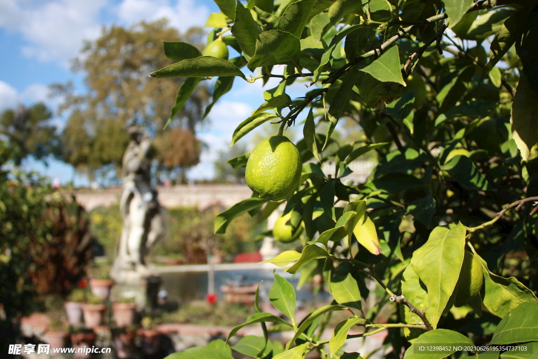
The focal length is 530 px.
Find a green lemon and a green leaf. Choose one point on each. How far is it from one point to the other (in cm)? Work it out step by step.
Green lemon: at (273, 168), depth: about 56.5 cm
Green leaf: at (440, 267), depth: about 56.3 cm
Gap across the image: about 20.6 cm
Depth gap = 56.5 - 56.3 = 0.2 cm
Total distance = sqrt(gap across the image^2 + depth gap^2) = sqrt(20.6^2 + 0.2^2) = 20.6 cm
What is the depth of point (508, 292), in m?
0.577
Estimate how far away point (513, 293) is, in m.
0.576
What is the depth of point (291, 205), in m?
0.641
